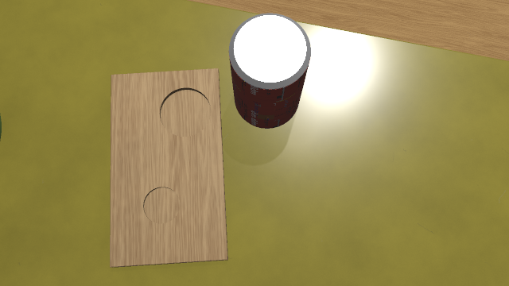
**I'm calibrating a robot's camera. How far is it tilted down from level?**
76°.

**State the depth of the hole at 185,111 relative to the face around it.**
6mm.

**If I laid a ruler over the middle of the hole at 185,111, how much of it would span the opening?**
51mm.

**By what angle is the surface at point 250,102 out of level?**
90°.

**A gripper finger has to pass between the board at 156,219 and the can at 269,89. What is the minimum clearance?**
15mm.

